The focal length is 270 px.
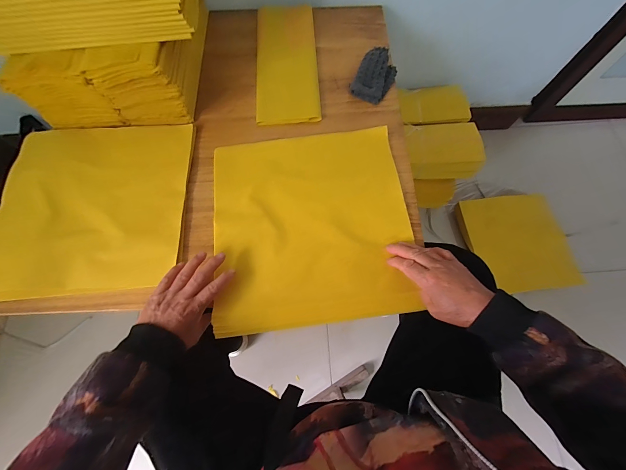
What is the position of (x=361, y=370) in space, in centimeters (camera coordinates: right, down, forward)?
(13.7, 38.8, 76.2)

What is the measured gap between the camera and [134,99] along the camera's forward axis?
1.514 ft

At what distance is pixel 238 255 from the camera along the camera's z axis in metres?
0.418

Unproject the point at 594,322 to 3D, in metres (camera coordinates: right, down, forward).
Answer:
(1.224, 0.380, 1.158)

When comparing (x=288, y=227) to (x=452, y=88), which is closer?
(x=288, y=227)

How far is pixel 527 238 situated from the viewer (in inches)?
33.79

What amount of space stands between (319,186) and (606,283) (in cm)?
131.3

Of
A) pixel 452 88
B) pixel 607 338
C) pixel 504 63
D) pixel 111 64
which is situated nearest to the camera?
pixel 111 64

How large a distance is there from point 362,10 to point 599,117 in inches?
39.62

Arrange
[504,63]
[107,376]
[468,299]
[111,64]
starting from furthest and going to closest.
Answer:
[504,63]
[111,64]
[468,299]
[107,376]

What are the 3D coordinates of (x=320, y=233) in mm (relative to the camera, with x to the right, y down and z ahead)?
(12, -2, 432)

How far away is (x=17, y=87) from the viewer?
417 millimetres

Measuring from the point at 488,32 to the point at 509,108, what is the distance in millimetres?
261

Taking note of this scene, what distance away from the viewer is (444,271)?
0.349 metres

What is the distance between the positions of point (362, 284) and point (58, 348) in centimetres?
102.3

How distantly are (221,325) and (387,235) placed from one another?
0.944ft

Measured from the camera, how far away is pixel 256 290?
40.6 centimetres

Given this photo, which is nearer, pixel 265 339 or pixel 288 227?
pixel 288 227

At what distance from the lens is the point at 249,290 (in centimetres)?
40.5

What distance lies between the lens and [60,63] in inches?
15.92

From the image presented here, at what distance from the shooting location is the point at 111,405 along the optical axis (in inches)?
10.39

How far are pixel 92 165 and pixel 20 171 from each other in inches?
4.83

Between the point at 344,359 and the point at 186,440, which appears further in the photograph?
the point at 344,359
